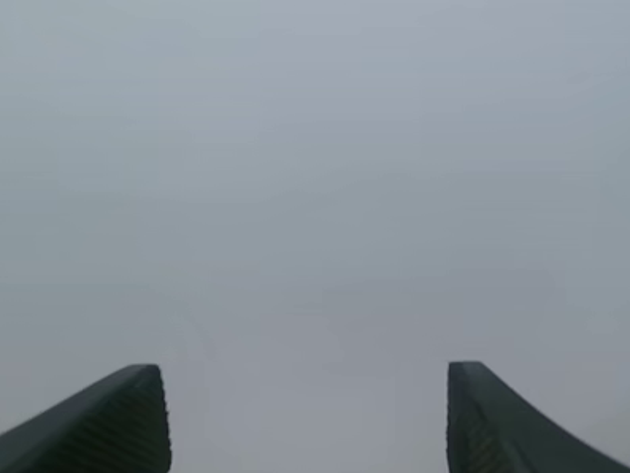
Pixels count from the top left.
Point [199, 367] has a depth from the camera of three hundred sixty-five millimetres.
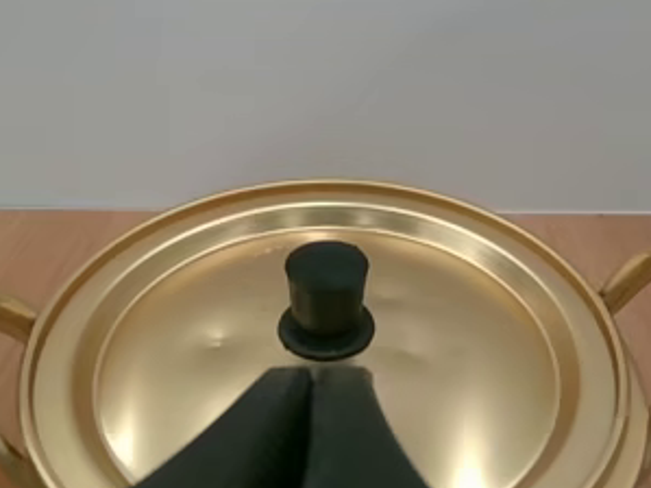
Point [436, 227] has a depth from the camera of two hundred ninety-seven millimetres.
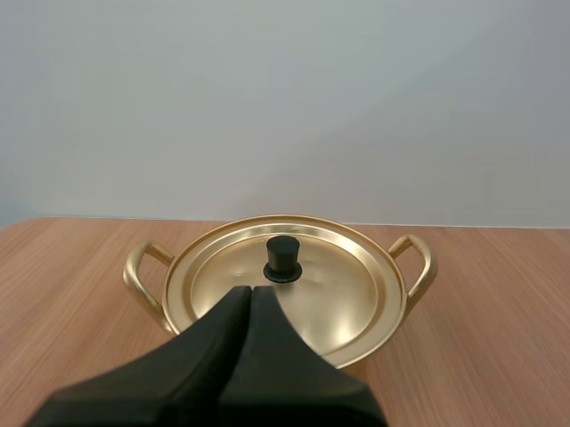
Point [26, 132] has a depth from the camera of three hundred ninety-one millimetres.
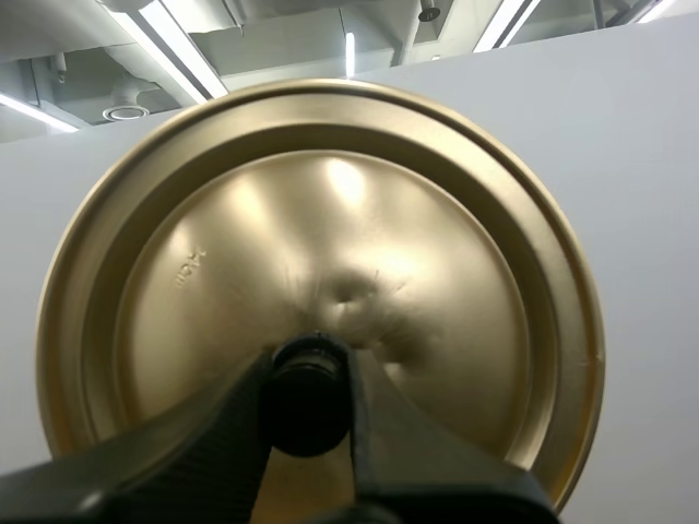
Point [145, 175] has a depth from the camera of one hundred sixty millimetres.
